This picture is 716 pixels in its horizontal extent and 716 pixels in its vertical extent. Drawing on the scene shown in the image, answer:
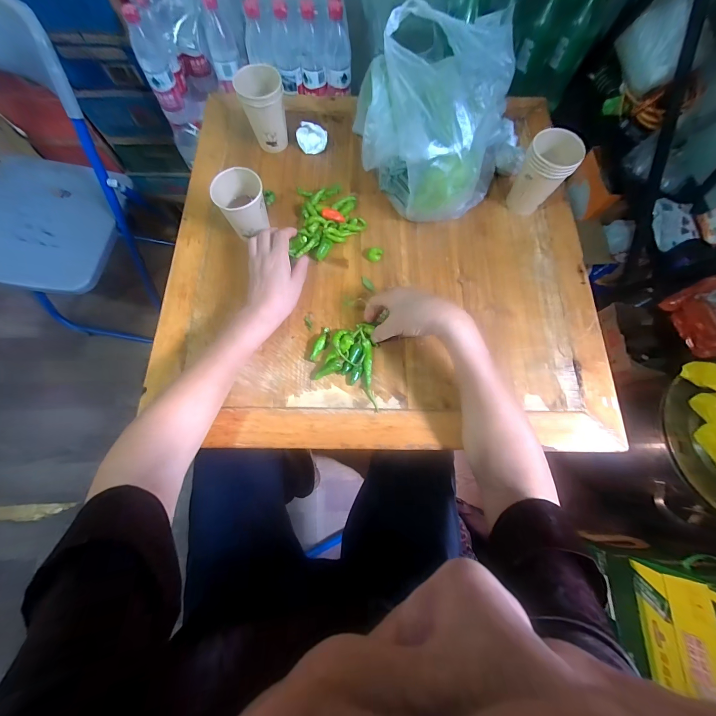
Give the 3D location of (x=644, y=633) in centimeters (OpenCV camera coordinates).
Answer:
(64.2, 61.9, 68.7)

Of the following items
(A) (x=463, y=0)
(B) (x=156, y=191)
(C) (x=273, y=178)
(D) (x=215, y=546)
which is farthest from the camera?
(B) (x=156, y=191)

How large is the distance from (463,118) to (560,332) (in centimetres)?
33.4

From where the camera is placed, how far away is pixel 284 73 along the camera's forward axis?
2.506ft

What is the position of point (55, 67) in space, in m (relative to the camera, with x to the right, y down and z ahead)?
(-0.578, -0.554, 0.583)

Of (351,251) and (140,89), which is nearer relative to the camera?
(351,251)

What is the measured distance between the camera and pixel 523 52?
0.872m

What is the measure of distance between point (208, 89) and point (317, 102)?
566 mm

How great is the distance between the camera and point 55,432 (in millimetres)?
1115

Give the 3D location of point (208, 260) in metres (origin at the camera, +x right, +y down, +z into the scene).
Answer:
(-0.241, -0.157, 0.492)

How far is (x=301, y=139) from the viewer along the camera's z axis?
549 millimetres

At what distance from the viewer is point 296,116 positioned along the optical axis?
58.7cm

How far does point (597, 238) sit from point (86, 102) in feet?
5.109

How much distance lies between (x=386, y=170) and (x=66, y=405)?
1.369 meters

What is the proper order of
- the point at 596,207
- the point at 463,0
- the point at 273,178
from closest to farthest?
1. the point at 273,178
2. the point at 463,0
3. the point at 596,207

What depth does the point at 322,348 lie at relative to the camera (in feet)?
1.451

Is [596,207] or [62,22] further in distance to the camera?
[596,207]

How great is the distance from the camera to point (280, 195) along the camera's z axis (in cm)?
53.5

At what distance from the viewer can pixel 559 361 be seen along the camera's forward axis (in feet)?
1.499

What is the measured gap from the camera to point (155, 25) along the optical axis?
70.3 cm

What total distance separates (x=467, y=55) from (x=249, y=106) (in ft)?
1.090

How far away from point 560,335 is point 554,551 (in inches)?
12.13

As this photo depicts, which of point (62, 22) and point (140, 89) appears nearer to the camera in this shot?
point (62, 22)
